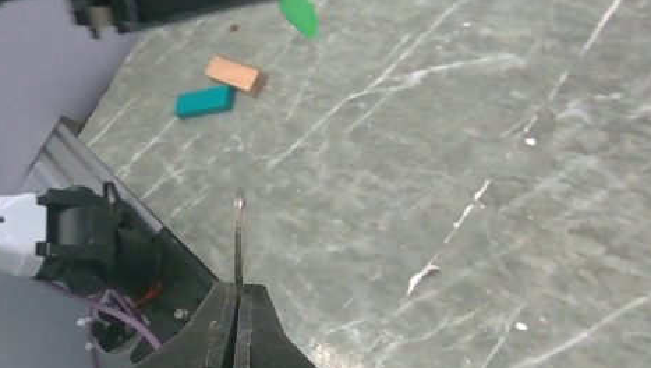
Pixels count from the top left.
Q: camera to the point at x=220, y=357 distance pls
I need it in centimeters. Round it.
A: 9 cm
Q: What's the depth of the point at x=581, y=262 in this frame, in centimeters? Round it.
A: 44 cm
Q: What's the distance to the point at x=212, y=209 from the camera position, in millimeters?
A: 628 mm
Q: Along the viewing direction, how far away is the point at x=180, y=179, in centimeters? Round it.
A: 67 cm
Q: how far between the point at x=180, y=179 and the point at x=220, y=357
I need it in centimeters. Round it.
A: 59 cm
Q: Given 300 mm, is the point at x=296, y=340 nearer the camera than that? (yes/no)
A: no
